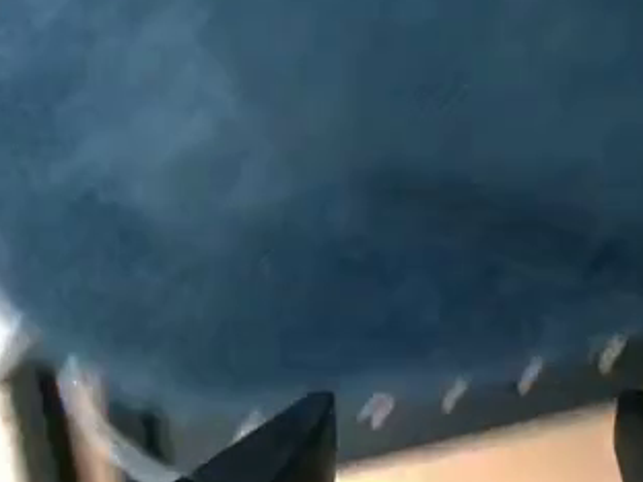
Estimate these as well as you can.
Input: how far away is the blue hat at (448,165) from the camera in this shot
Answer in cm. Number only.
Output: 12.7
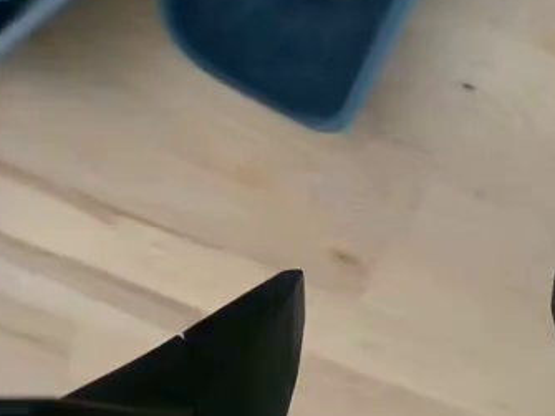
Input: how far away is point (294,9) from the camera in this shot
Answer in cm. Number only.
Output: 29.5
